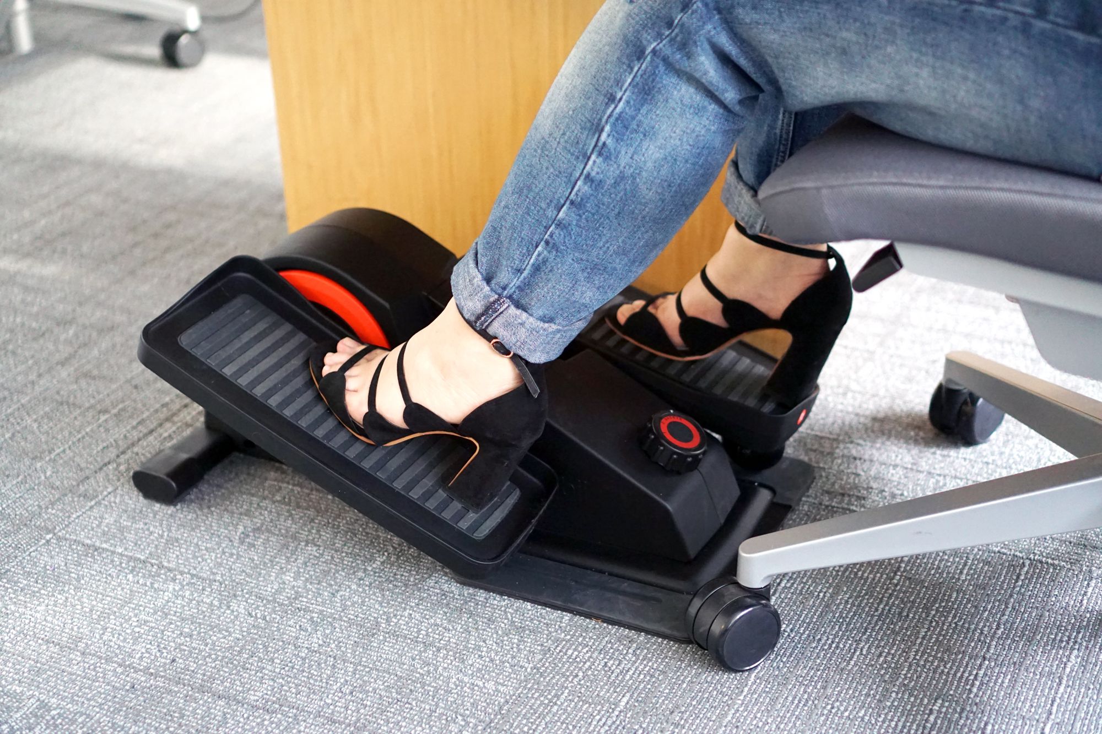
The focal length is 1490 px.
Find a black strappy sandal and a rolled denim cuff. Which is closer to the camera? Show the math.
Black strappy sandal: at (746, 319), depth ≈ 146.8 cm
Rolled denim cuff: at (507, 315), depth ≈ 123.7 cm
Comparison: 123.7 < 146.8
Closer: rolled denim cuff
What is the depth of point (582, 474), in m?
1.400
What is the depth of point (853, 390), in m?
1.740
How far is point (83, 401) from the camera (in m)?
1.674
